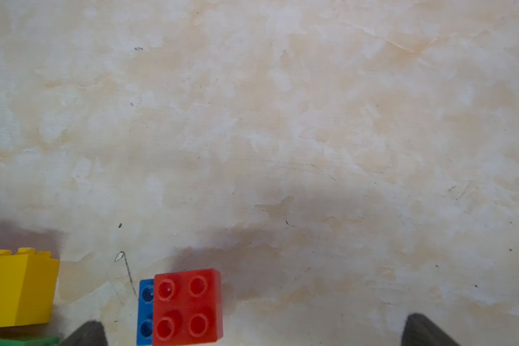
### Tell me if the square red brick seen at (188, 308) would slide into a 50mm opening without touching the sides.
yes

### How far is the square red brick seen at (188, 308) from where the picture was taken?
Close to 154mm.

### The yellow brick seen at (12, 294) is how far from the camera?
187mm, roughly.

